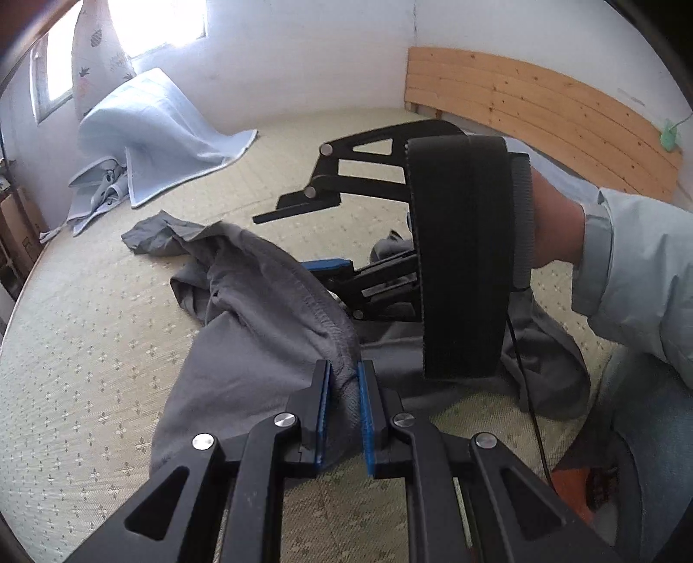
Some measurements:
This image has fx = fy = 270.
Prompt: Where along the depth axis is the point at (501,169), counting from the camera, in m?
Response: 0.056m.

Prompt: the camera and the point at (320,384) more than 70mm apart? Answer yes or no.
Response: Yes.

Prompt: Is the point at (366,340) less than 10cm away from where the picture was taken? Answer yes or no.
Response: No.

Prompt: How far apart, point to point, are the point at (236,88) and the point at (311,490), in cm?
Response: 137.3cm.

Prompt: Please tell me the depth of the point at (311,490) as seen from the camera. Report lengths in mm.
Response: 173mm.

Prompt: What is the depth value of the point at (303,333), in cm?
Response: 15.5cm.

